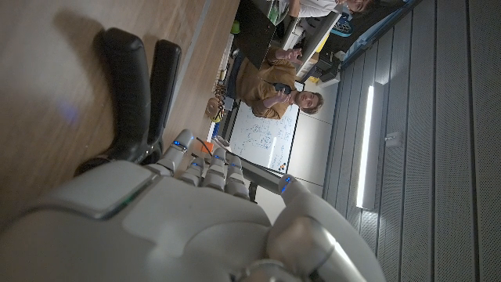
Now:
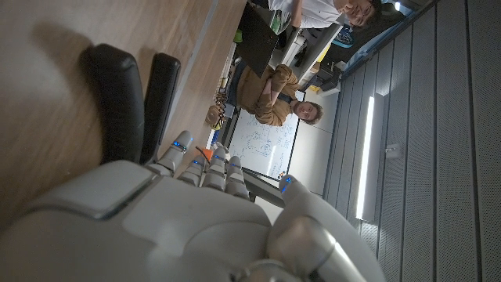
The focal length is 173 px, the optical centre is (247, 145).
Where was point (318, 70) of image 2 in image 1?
[317, 61]
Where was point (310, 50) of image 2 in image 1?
[309, 40]
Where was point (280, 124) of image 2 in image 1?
[279, 118]
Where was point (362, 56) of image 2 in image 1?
[362, 44]
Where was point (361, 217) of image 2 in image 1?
[361, 205]
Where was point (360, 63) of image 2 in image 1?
[359, 52]
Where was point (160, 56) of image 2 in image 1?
[162, 43]
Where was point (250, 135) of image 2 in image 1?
[250, 129]
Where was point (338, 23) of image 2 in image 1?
[336, 12]
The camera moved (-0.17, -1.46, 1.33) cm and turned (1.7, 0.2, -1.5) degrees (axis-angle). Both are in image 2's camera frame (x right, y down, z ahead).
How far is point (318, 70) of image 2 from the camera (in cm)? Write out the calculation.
In image 1: (317, 61)
Lens distortion: small, but non-square pixels can throw off triangulation
Estimated depth ≈ 219.1 cm
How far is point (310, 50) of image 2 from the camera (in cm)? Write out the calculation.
In image 1: (309, 40)
Lens distortion: small, but non-square pixels can throw off triangulation
Estimated depth ≈ 213.2 cm
